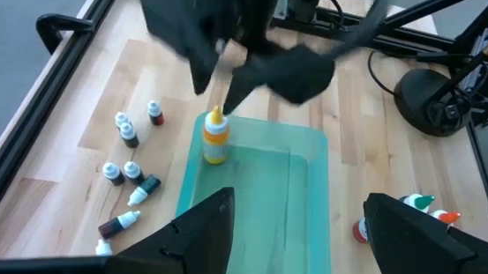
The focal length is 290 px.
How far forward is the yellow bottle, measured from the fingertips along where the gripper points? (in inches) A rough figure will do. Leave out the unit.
10
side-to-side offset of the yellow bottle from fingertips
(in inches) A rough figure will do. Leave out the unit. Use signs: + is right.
-3
